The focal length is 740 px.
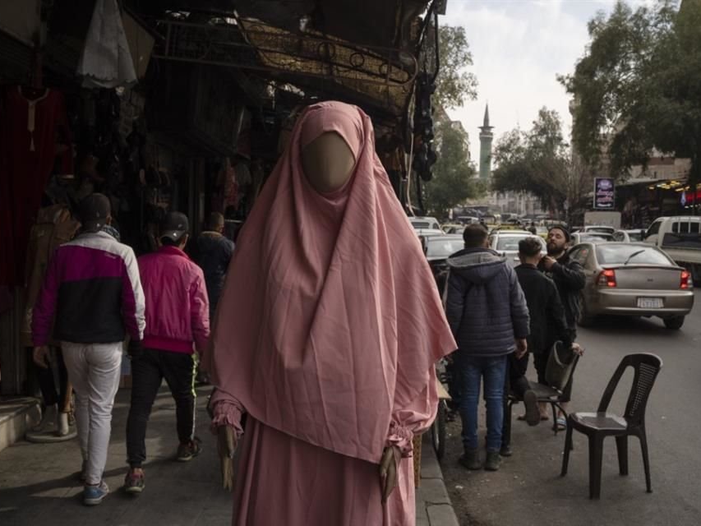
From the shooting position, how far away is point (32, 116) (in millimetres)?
5009

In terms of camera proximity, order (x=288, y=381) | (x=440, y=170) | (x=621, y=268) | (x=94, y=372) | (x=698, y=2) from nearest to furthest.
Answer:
(x=288, y=381)
(x=94, y=372)
(x=621, y=268)
(x=698, y=2)
(x=440, y=170)

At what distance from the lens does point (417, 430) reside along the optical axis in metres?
2.43

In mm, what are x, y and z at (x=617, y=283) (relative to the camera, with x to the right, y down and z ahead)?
(4373, 343, 12125)

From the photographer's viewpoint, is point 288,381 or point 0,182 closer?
point 288,381

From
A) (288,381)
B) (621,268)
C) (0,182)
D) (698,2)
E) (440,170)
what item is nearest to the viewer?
(288,381)

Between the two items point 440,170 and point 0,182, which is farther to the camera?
point 440,170

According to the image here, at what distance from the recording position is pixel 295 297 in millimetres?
2383

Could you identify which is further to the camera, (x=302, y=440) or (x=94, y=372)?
(x=94, y=372)

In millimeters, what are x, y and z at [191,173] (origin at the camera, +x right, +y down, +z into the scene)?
(-2390, -1344, 11092)

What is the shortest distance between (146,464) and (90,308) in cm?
145

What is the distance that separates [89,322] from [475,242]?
112 inches

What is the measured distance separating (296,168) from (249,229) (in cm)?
28

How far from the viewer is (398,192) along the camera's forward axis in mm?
12588

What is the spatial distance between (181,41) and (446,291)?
353 cm

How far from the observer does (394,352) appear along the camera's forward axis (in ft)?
7.96

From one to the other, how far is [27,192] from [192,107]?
326cm

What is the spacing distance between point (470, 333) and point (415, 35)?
3461 mm

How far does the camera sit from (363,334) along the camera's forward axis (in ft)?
7.76

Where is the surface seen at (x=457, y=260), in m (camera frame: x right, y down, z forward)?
(0.80, -0.02, 5.51)

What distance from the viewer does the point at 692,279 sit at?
20115mm

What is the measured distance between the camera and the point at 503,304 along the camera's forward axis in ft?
17.8

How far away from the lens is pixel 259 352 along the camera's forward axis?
7.98ft
